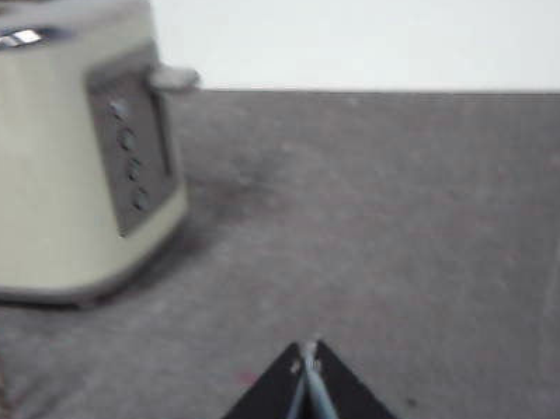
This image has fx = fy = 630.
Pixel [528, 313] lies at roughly 37.2 centimeters from the camera.
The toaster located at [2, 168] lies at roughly 36.3 centimeters from the camera.
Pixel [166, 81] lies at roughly 40.7 centimeters from the camera.
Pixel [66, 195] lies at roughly 37.3 centimeters from the camera.
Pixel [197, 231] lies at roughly 50.1 centimeters from the camera.
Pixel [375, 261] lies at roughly 44.0 centimeters from the camera.
